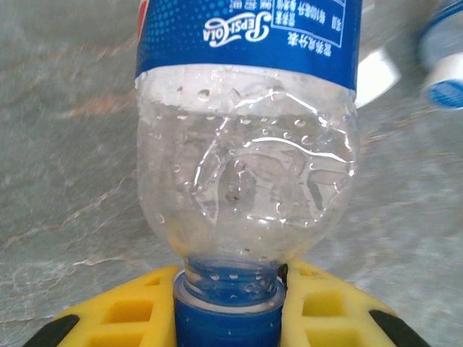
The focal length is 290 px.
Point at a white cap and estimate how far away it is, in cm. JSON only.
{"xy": [443, 90], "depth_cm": 18.0}
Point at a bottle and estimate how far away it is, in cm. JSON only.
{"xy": [244, 83], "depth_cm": 5.8}
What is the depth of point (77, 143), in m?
0.151
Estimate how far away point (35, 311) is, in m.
0.137
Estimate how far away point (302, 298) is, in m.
0.069
